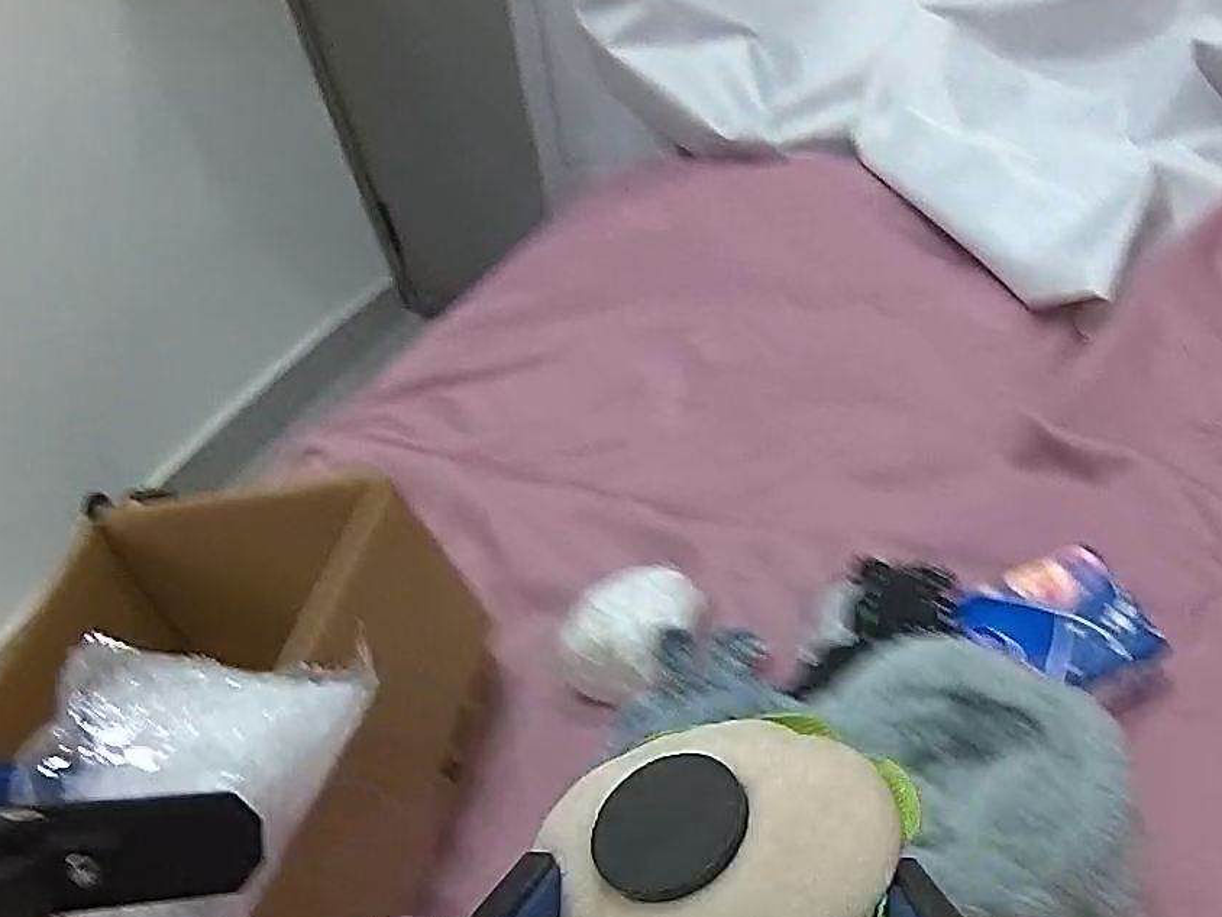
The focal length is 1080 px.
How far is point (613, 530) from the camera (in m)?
0.425
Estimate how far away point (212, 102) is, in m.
1.327
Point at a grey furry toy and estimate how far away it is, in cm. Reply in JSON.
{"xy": [1017, 759], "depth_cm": 23.6}
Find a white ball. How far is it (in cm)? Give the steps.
Position in the image: (614, 627)
Opposite edges: (580, 693), (669, 568)
Size in the image = √((669 − 580)² + (693 − 568)²) = 153 px
Physical size ≈ 5.2 cm
Depth = focal length × physical size ÷ size in the image = 1080 × 5.2 ÷ 153 = 36.7 cm
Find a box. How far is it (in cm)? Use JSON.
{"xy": [196, 583], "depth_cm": 38.8}
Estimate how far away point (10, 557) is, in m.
1.237
